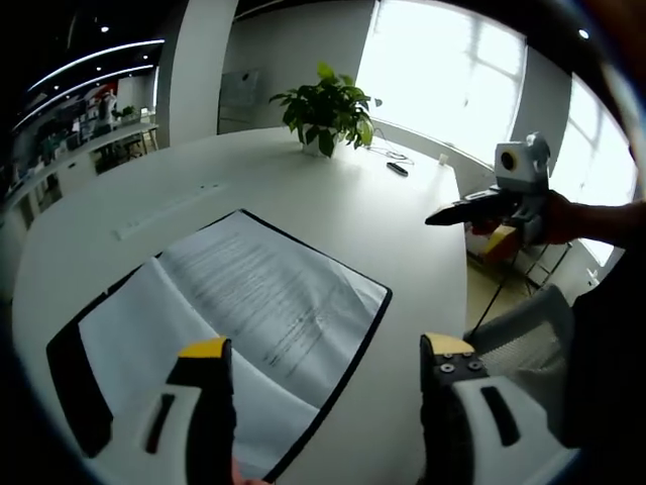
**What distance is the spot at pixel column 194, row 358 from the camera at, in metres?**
Estimated at 0.072 metres.

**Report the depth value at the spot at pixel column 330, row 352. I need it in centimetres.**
20.0 centimetres.

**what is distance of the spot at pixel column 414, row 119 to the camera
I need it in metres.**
Around 1.853 metres.

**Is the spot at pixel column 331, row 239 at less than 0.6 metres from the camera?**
Yes

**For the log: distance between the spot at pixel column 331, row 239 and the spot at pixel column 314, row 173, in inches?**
About 12.8 inches, straight-line.

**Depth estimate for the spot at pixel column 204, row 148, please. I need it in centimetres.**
Maybe 71.2 centimetres.

